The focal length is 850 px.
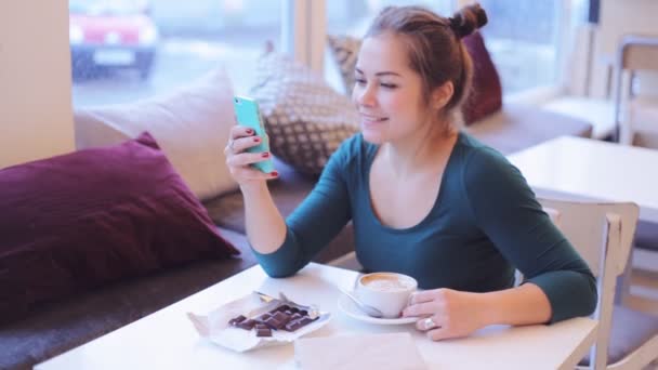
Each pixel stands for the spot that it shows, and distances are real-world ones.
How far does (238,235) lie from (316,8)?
4.08 feet

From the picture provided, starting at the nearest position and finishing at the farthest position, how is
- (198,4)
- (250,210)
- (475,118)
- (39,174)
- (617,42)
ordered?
1. (250,210)
2. (39,174)
3. (198,4)
4. (475,118)
5. (617,42)

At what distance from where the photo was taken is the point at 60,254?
173 centimetres

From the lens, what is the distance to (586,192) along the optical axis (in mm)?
2234

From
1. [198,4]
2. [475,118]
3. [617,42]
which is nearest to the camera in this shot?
[198,4]

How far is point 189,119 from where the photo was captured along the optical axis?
7.98 feet

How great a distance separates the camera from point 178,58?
9.37 feet

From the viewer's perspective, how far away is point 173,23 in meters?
2.78

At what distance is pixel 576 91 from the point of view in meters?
5.11

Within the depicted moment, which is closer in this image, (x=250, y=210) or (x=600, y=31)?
(x=250, y=210)

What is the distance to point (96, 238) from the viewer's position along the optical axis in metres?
1.79

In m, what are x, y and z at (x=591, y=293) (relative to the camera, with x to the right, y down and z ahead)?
(0.43, 0.18, 1.38)

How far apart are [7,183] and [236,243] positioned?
62 centimetres

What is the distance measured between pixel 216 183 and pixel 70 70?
553 millimetres

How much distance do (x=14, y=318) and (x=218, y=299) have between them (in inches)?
20.8

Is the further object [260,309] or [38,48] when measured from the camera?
[38,48]

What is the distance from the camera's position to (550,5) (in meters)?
4.99

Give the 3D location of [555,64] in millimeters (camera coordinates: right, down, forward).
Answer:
(1366, -727, 5133)

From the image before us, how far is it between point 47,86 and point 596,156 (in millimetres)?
1635

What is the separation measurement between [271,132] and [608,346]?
1.25 m

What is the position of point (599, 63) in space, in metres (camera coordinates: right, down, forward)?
(1.57, -0.71, 4.97)

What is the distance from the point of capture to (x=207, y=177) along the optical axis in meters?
2.45

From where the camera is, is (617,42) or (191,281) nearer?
(191,281)
